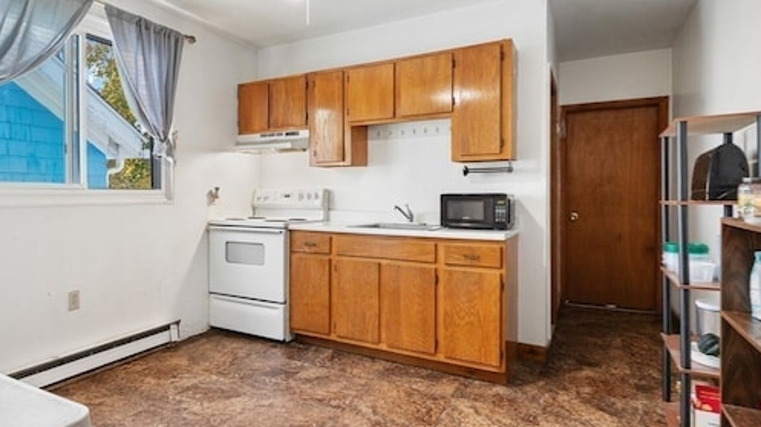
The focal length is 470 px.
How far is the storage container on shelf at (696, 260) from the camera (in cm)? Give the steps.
Opposite edges: (662, 262), (714, 262)
Real size: about 23.9 cm
Apparent size = 714 - 662 = 52 px
Depth = focal length * real size / apparent size = 470 * 23.9 / 52 = 216.0 cm
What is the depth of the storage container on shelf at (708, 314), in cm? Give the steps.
Opposite edges: (706, 298), (706, 333)
Real size: about 17.1 cm
Apparent size = 333 - 298 = 35 px
Depth = focal length * real size / apparent size = 470 * 17.1 / 35 = 229.6 cm
